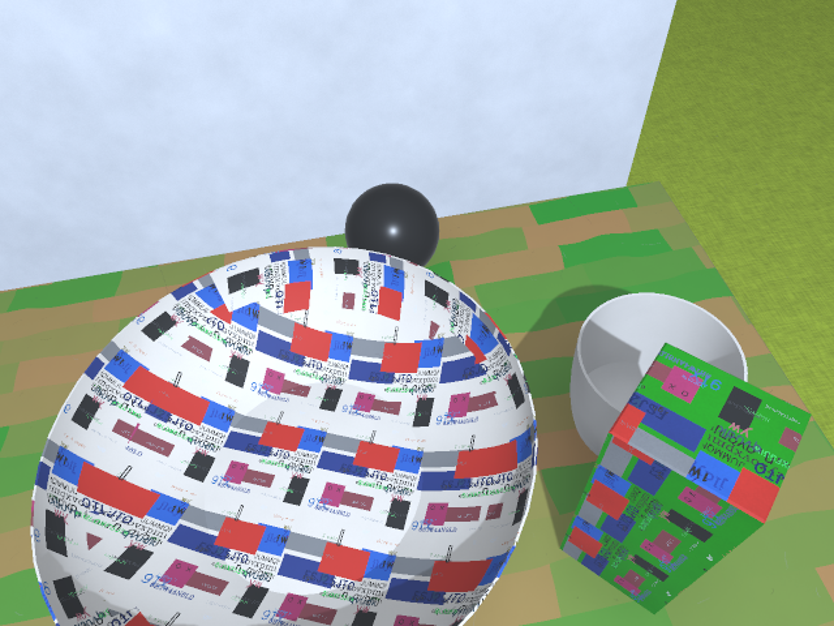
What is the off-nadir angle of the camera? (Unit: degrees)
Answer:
Around 38 deg
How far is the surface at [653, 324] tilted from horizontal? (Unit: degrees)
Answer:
Around 87 deg
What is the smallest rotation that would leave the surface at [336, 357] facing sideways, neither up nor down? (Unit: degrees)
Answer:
Around 58 deg
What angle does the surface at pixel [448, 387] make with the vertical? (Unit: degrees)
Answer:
Around 52 deg
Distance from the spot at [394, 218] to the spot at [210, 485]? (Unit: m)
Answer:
Around 0.197 m
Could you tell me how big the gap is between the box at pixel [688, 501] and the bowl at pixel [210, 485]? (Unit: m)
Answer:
Around 0.020 m
